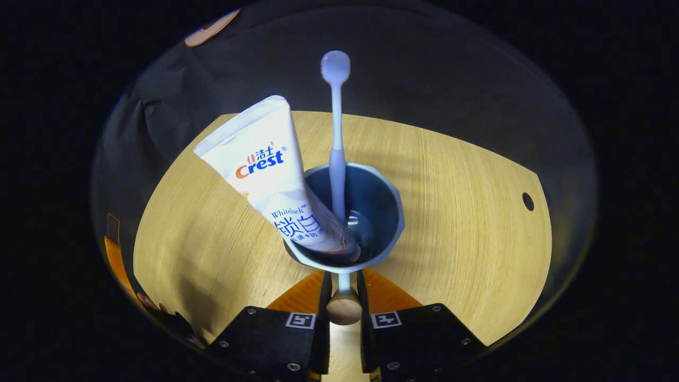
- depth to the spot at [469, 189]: 23 centimeters
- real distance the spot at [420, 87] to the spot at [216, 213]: 44 centimeters
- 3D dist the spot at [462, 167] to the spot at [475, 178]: 3 centimeters
